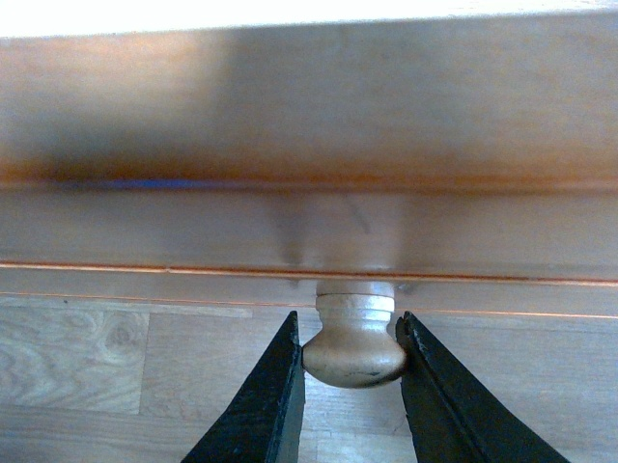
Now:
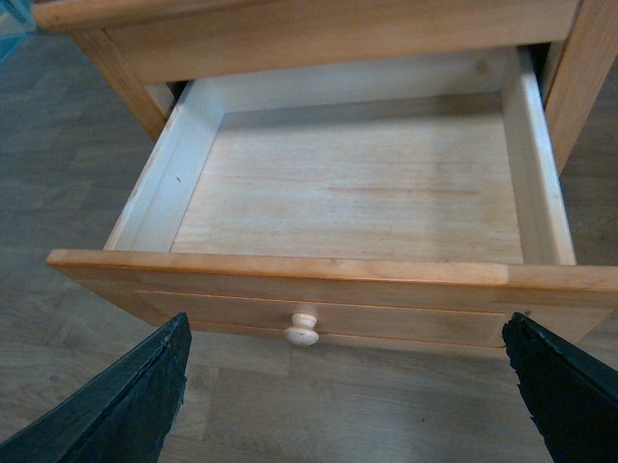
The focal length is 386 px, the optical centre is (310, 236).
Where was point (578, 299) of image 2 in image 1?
moved
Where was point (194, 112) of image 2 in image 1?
out of view
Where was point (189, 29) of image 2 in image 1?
out of view
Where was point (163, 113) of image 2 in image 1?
out of view
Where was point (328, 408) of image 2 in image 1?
hidden
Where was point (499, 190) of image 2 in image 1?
out of view
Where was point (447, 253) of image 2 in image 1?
out of view
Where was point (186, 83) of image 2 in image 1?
out of view
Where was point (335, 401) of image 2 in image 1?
hidden
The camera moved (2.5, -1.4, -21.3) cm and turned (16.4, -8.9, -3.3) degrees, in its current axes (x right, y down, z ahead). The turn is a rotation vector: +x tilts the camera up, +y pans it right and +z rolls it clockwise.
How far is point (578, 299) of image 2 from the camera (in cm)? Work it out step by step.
In image 1: it moved, so can't triangulate
Depth by eye ≈ 19.8 cm
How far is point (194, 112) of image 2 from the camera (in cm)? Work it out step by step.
In image 1: out of view, so can't triangulate
Depth by eye ≈ 43.8 cm
